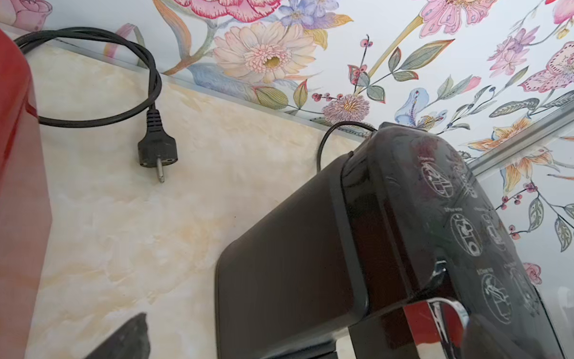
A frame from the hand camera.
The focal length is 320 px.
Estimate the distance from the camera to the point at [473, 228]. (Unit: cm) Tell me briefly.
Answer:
17.4 cm, roughly.
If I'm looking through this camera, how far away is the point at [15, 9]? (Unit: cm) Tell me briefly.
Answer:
34.9 cm or so.
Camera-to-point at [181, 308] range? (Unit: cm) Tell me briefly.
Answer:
Depth: 30.9 cm.
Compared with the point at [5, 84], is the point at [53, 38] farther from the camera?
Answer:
Yes
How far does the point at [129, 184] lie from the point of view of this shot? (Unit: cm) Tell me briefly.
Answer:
33.4 cm.
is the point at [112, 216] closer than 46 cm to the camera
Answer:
Yes
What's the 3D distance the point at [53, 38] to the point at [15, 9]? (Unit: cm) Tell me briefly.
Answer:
Just about 4.1 cm.
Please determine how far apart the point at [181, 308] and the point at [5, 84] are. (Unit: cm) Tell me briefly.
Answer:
~22.5 cm
